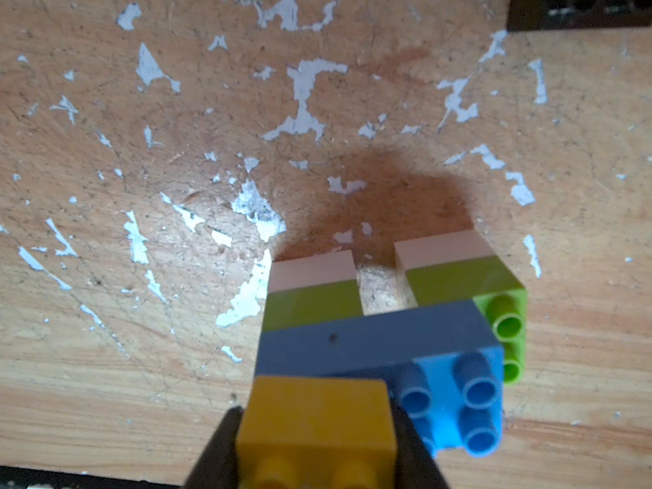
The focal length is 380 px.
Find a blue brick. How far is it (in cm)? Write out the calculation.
Pixel: (431, 351)
Edge pixels: (255, 374), (501, 378)
Apparent size = sqrt((501 - 255)**2 + (378 - 374)**2) = 246 px
True size ~ 6.2 cm
Distance from the camera = focal length * true size / apparent size = 380 * 6.2 / 246 = 9.6 cm
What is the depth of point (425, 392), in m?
0.093
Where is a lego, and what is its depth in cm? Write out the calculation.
Pixel: (317, 429)
Edge pixels: (238, 467), (394, 467)
Apparent size = 394 - 238 = 156 px
True size ~ 3.0 cm
Distance from the camera = focal length * true size / apparent size = 380 * 3.0 / 156 = 7.3 cm
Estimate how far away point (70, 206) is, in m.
0.141
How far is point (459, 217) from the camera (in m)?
0.145
